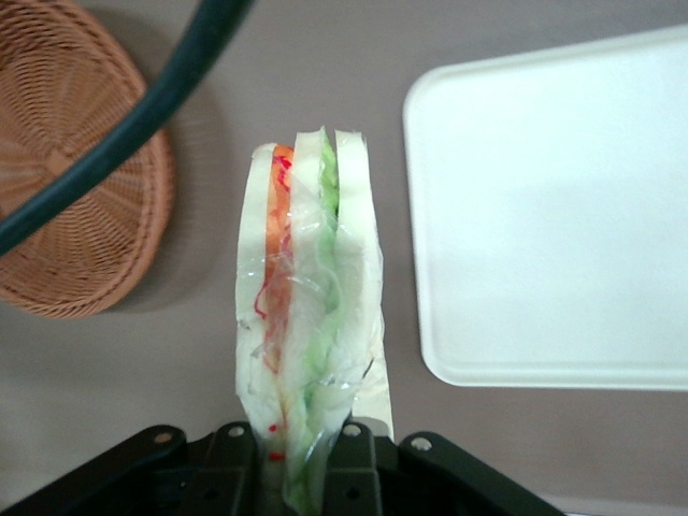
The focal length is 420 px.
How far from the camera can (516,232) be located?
0.34 m

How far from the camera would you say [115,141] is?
4.13 inches

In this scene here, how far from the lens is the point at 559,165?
0.32 meters

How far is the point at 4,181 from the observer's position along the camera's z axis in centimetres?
43.7

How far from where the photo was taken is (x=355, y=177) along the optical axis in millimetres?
153

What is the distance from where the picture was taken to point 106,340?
18.51 inches

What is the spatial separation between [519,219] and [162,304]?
359 mm

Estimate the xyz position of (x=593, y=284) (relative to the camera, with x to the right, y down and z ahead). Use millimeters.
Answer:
(199, 17, 334)

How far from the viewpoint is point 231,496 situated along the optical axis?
0.08 metres

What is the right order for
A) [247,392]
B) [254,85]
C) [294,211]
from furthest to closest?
1. [254,85]
2. [294,211]
3. [247,392]

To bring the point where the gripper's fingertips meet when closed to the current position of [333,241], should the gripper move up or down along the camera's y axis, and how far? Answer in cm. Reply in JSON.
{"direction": "up", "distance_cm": 6.0}

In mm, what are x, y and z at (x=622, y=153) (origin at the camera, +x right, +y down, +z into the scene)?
(206, -82, 308)

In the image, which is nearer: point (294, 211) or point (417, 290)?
point (294, 211)

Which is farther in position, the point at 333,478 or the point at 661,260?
the point at 661,260

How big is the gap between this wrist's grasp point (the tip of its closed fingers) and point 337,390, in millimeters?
48

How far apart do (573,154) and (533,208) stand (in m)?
0.05

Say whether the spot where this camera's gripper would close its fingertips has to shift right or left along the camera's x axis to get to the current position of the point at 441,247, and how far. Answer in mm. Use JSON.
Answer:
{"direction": "right", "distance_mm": 92}

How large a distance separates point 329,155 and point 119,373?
43.7 cm

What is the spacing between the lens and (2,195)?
0.44m

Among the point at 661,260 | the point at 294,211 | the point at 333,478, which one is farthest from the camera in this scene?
the point at 661,260

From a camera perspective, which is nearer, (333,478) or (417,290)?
(333,478)

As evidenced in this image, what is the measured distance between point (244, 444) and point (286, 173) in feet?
0.30

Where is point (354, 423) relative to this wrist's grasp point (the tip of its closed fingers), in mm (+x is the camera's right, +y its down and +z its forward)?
(14, -7, -44)

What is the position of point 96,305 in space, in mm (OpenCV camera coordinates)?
(-236, 40, 390)

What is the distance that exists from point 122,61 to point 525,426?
1.510ft

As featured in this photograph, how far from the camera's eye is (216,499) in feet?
0.28

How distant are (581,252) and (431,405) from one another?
0.624ft
